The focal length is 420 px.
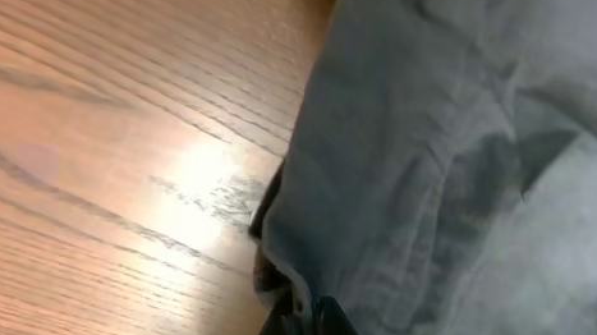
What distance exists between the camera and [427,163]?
238 millimetres

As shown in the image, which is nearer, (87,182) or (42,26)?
(42,26)

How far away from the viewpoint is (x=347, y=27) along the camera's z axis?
0.714 ft

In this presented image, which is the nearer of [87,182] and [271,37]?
[271,37]

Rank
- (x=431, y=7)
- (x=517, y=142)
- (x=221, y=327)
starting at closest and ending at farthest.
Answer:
(x=431, y=7) < (x=517, y=142) < (x=221, y=327)

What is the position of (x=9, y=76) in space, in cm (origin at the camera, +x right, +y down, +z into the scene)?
(-15.4, -4.9, 22.3)

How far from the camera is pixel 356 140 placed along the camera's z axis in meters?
0.228

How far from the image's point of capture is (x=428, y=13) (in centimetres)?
21.5

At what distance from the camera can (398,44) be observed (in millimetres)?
220

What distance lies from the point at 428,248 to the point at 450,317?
5.1cm

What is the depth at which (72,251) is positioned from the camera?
256 millimetres

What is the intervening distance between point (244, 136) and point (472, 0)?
0.141m

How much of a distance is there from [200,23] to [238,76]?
0.107 ft

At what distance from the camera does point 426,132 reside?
0.768 ft

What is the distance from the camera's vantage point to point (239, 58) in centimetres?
22.3

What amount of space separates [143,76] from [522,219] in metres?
0.234

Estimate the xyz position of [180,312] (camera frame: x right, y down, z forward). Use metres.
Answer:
(-0.077, 0.095, 0.271)
